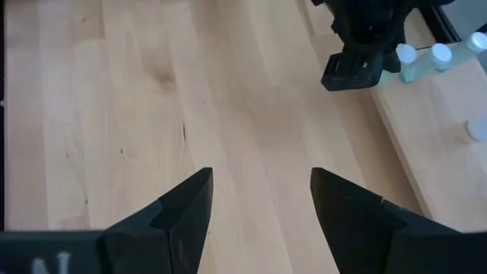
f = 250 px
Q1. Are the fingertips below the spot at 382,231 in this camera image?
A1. no

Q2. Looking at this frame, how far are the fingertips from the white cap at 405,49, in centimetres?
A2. 29.1cm

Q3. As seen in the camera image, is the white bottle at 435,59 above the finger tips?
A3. yes

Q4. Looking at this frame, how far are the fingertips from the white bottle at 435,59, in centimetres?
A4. 32.9cm

